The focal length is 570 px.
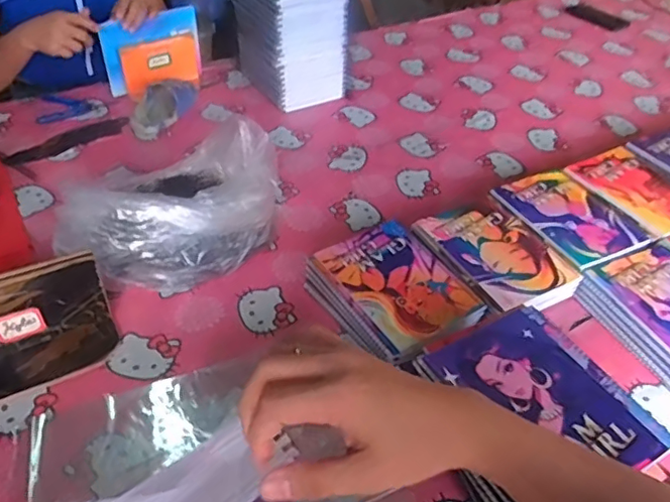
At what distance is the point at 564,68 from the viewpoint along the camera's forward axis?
146.3cm

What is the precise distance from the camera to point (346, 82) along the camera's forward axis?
127.4cm

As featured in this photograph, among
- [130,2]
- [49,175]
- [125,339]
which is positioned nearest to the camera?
[125,339]

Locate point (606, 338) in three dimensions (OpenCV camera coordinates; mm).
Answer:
(374, 120, 810)

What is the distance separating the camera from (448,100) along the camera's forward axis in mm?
1298

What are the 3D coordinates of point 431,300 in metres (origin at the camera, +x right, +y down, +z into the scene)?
(0.127, 0.066, 0.769)

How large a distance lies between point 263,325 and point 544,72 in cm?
102.6

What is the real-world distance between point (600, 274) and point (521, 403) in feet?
1.119

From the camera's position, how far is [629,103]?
135.4 cm

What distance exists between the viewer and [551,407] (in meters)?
0.588

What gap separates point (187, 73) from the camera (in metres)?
1.234

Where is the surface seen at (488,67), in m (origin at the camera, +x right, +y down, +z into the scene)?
(0.381, -0.457, 1.445)

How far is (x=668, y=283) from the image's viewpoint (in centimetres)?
84.0

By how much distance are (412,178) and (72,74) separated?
0.819 metres

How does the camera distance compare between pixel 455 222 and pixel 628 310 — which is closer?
pixel 628 310

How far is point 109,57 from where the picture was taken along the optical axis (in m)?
1.135

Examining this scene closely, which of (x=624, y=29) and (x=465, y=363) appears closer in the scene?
(x=465, y=363)

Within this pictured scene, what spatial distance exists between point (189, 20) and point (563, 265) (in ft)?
2.889

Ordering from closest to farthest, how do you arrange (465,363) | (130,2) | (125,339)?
(465,363), (125,339), (130,2)

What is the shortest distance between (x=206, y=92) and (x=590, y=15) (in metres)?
1.291

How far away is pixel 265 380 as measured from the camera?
13.14 inches

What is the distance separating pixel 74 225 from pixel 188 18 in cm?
62.8
